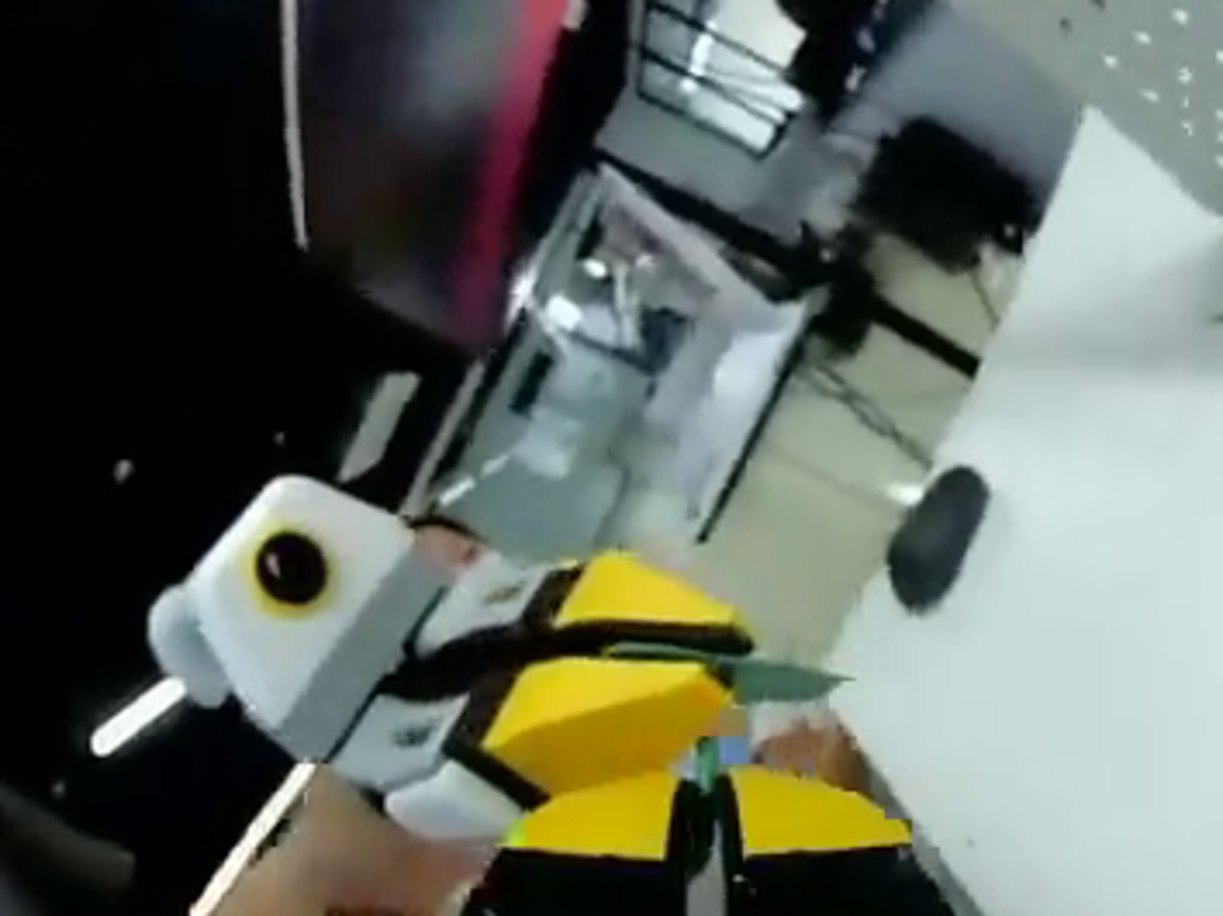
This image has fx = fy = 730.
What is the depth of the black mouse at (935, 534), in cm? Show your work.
Real span: about 9.6 cm
Edge pixels: (902, 602), (968, 469)
Span in the image = sqrt((968 - 902)^2 + (602 - 469)^2) = 148 px
Depth = focal length * real span / span in the image = 730 * 9.6 / 148 = 47.4 cm
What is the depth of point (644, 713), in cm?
11.8
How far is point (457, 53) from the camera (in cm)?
59.1
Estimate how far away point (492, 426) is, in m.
6.081
